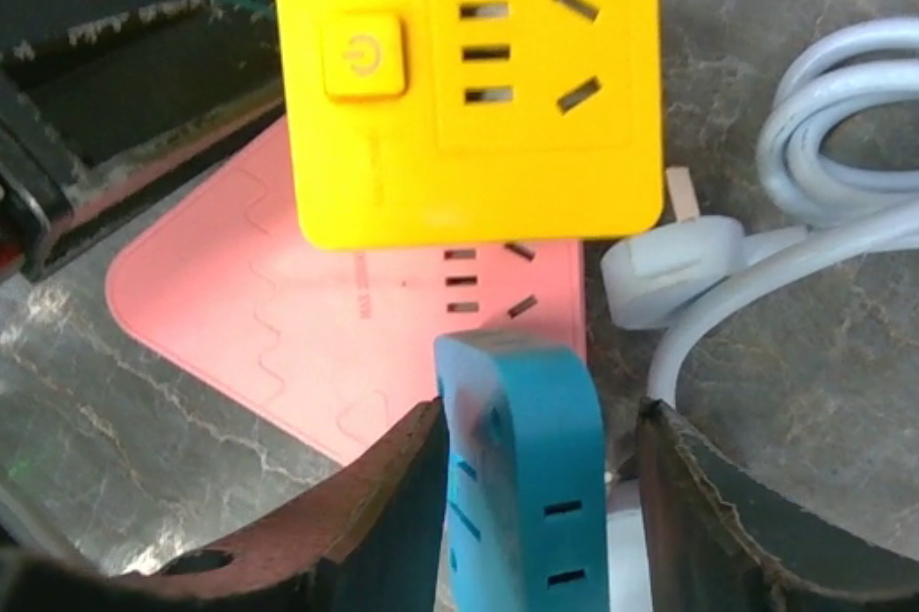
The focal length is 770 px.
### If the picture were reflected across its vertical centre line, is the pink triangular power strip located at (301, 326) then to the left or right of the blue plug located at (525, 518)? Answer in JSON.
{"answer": "right"}

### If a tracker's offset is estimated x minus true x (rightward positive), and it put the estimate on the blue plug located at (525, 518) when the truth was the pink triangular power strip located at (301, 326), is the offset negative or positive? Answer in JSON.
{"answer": "positive"}

